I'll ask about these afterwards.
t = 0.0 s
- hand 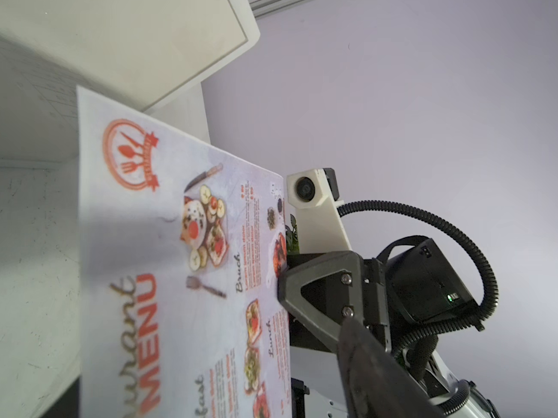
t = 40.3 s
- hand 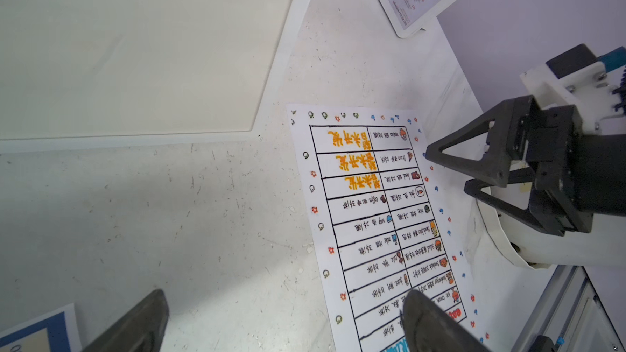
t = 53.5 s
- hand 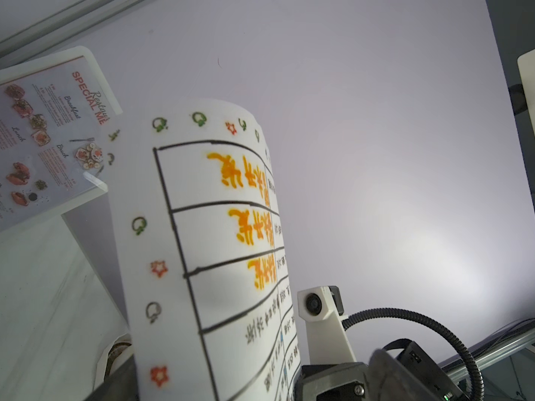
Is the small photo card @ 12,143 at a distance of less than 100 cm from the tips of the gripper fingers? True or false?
True.
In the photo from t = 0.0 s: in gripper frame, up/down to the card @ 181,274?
1.9 cm up.
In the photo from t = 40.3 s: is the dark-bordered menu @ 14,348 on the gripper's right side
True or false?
False.
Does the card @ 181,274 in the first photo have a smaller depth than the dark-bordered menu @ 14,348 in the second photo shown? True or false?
True.
